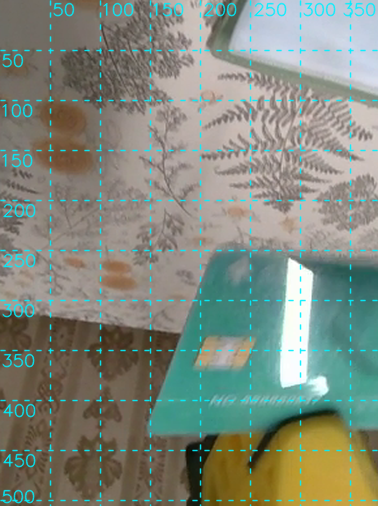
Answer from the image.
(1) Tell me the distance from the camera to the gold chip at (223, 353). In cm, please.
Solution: approx. 10.4 cm
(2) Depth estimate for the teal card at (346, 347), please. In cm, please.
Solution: approx. 11.0 cm
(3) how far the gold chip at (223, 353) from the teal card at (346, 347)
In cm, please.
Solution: approx. 2.8 cm
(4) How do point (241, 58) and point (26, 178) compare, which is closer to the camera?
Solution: point (241, 58)
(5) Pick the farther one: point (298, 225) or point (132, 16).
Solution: point (298, 225)
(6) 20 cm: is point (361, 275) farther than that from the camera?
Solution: nope
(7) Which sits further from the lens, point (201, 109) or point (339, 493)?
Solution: point (201, 109)
